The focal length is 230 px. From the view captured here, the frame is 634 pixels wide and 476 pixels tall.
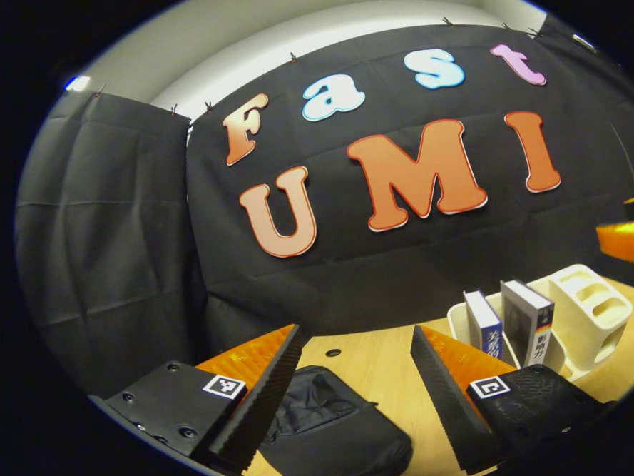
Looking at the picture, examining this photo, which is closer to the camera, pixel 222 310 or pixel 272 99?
pixel 272 99

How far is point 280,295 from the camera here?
3.004 ft

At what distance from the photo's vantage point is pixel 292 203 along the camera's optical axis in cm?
80.6

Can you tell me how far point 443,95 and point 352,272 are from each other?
2.555ft

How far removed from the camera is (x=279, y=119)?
81.7 centimetres

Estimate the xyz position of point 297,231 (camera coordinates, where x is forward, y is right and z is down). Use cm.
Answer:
(81.8, -7.2, -2.6)

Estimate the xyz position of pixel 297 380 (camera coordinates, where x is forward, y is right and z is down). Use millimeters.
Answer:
(518, -73, 442)

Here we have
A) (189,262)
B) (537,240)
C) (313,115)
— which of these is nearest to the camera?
(537,240)

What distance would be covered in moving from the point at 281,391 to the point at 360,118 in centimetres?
82.4

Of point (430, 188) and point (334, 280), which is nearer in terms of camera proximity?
point (430, 188)

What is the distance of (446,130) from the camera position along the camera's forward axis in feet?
1.829

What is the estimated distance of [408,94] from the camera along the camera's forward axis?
592 millimetres

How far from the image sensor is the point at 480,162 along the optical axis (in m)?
0.533

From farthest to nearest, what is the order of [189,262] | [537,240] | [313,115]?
[189,262] > [313,115] > [537,240]

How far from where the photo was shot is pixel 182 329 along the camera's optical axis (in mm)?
796

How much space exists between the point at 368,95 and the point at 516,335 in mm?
898

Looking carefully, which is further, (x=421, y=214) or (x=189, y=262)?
(x=189, y=262)

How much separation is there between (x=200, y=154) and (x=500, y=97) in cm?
136.5

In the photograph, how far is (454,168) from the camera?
0.565 m

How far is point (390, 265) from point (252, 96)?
3.390 feet

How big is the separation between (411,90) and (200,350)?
4.844 ft

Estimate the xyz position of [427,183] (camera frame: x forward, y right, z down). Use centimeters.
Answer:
(60.5, 32.4, -18.9)

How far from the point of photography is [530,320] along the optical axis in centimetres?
20.2
